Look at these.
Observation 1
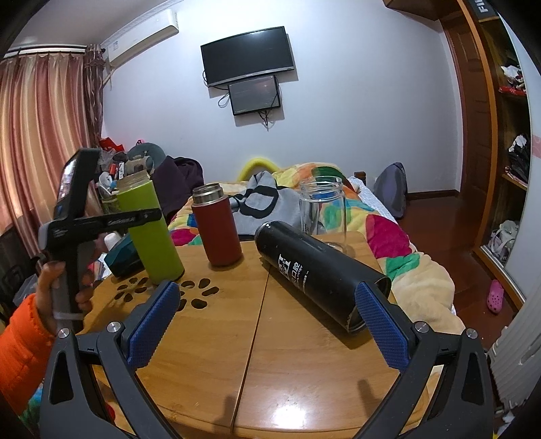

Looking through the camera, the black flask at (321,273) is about 0.193 m away.
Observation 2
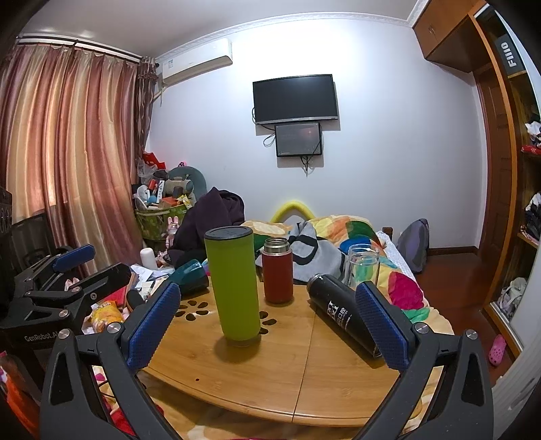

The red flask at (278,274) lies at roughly 0.394 m from the camera.
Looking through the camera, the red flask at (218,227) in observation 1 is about 0.311 m away.
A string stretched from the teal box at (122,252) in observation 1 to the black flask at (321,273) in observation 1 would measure 0.361 m.
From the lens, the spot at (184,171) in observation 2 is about 2.015 m away.
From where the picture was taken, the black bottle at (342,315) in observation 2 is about 0.287 m away.
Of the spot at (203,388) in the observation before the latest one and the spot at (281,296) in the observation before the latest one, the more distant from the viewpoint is the spot at (281,296) in the observation before the latest one.
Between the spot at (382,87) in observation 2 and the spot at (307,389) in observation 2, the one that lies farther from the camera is the spot at (382,87) in observation 2.
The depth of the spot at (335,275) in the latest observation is 0.606 m.
